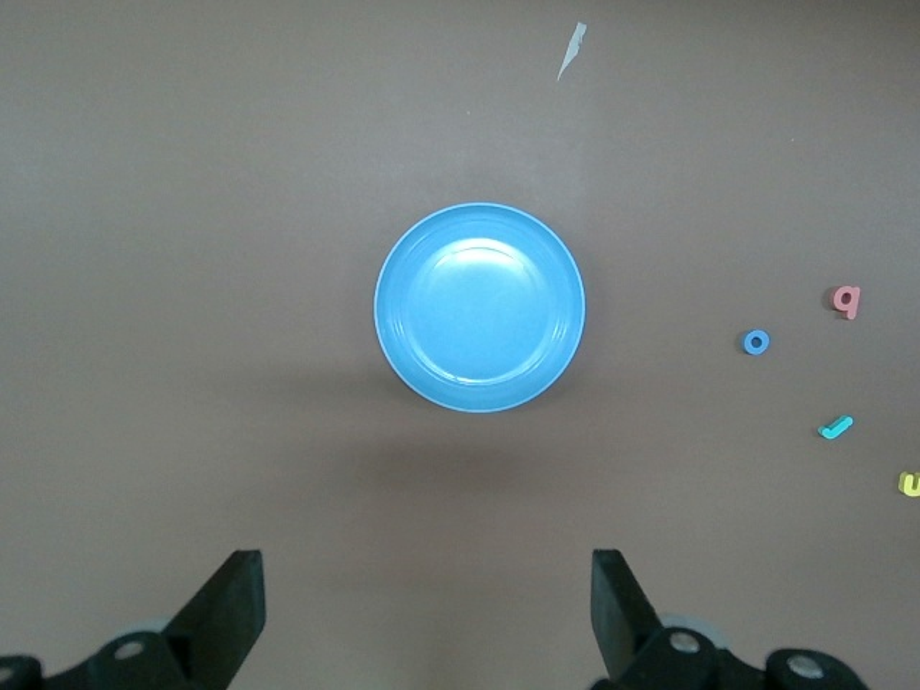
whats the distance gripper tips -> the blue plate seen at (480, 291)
396 mm
